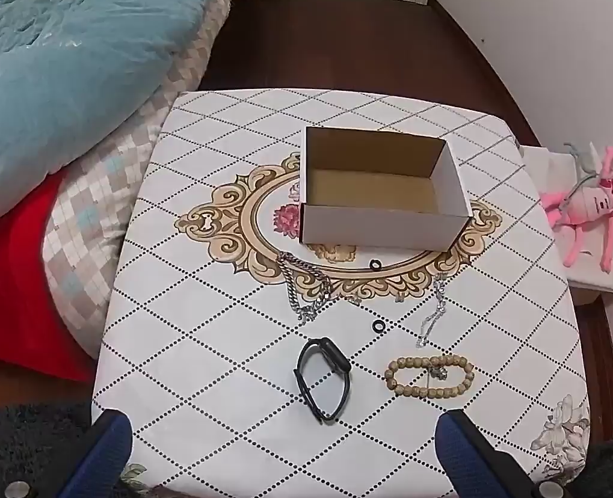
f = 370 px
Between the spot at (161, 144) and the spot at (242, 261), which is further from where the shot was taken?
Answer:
The spot at (161, 144) is farther.
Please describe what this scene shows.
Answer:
A table covered with a white cloth that has a dotted diamond pattern and an ornate gold design holds an empty box and several accessories, including chains, small black rings, a black wristband and a beaded bracelet. A bed with blue and checked bedding is on the left, and a pink toy sits on the right. The floor behind the table is dark wood.
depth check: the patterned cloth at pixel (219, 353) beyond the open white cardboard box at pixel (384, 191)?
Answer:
No
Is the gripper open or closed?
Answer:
The gripper is open.
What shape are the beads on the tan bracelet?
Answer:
The beads look round.
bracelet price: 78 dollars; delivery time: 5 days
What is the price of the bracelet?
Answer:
78 dollars
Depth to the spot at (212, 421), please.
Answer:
I'd estimate 30.2 centimetres.
